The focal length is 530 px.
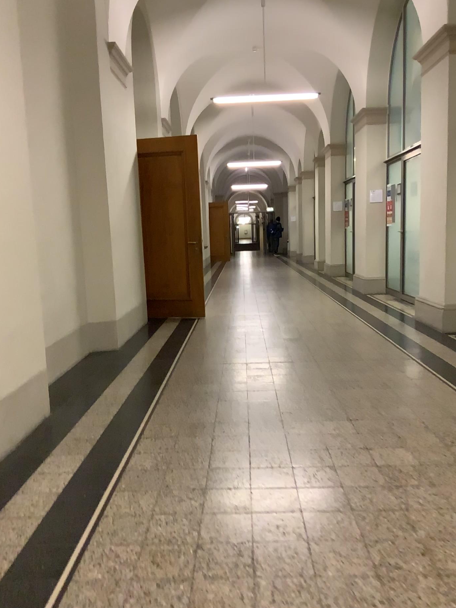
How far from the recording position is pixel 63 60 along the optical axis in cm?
473

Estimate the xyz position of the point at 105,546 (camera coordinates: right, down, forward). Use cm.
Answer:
(-44, 88, 191)

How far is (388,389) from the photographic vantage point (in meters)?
3.62

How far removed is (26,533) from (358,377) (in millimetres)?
2614

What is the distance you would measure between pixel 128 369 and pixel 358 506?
2610mm

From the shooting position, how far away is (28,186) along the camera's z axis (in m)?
3.15

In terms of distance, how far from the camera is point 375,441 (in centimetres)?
275

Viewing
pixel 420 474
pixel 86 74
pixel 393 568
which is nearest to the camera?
pixel 393 568

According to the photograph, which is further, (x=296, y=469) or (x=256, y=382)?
(x=256, y=382)

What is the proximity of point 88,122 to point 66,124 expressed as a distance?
0.21 metres

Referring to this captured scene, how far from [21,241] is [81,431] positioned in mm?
1137

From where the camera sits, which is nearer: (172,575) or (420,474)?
(172,575)

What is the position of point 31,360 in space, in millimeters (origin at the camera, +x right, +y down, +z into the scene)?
(-1123, 320, 3011)

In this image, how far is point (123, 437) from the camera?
294cm

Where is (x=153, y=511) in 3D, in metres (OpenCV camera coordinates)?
(-0.30, 0.84, 2.15)

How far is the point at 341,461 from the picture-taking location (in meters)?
2.54

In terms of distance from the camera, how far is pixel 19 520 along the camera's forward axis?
212cm

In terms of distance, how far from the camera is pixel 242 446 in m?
2.76

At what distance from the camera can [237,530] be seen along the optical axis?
199 centimetres

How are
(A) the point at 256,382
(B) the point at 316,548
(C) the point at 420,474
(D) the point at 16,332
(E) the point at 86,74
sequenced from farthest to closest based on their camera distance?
1. (E) the point at 86,74
2. (A) the point at 256,382
3. (D) the point at 16,332
4. (C) the point at 420,474
5. (B) the point at 316,548

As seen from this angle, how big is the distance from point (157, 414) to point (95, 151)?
2.83 metres

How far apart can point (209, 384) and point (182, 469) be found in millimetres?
1344
